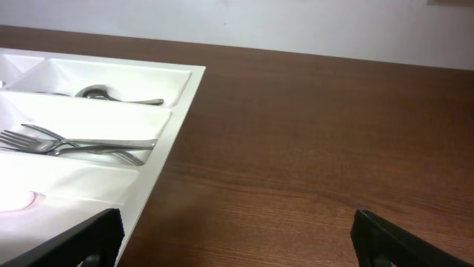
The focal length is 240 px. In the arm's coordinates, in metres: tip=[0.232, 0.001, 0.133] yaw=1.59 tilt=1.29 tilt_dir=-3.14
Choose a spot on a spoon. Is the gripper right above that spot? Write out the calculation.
Spoon: at (94, 92)
Where the gripper would land: below the picture
Offset right in the picture: about -0.225 m
Offset up in the picture: about 0.288 m
Picture right, in the arm's axes = (cos(yaw), sin(yaw)) = (cos(1.59), sin(1.59)) = (-0.019, 1.000)
Picture up, in the arm's axes = (-sin(yaw), cos(yaw)) = (-1.000, -0.019)
Move = offset right * picture right + offset up * picture up = -0.225 * (-0.019, 1.000) + 0.288 * (-1.000, -0.019) = (-0.284, -0.230) m
Goal = tip + move = (0.232, 0.001) + (-0.284, -0.230) = (-0.052, -0.229) m
Distance to move = sqrt((-0.284)^2 + (-0.230)^2) = 0.365 m
Lined up (within 0.02 m)? 0.365 >= 0.02, so no
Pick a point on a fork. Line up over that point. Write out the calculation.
Fork: at (17, 140)
Where the gripper would land: below the picture
Offset right in the picture: about -0.278 m
Offset up in the picture: about 0.177 m
Picture right, in the arm's axes = (cos(yaw), sin(yaw)) = (cos(1.59), sin(1.59)) = (-0.019, 1.000)
Picture up, in the arm's axes = (-sin(yaw), cos(yaw)) = (-1.000, -0.019)
Move = offset right * picture right + offset up * picture up = -0.278 * (-0.019, 1.000) + 0.177 * (-1.000, -0.019) = (-0.172, -0.281) m
Goal = tip + move = (0.232, 0.001) + (-0.172, -0.281) = (0.060, -0.280) m
Distance to move = sqrt((-0.172)^2 + (-0.281)^2) = 0.329 m
Lined up before the move (within 0.02 m)? 0.329 >= 0.02, so no
